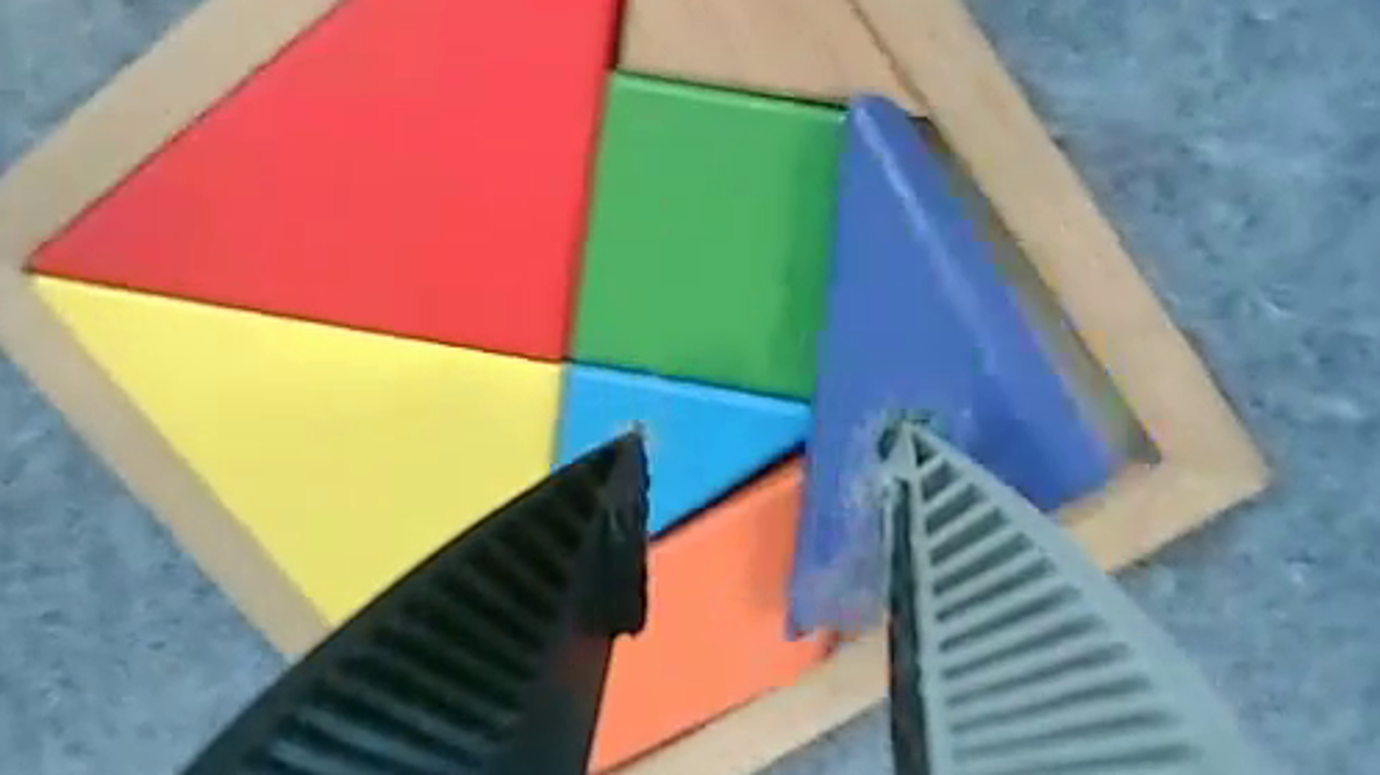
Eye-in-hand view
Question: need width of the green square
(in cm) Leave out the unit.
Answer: 2.9

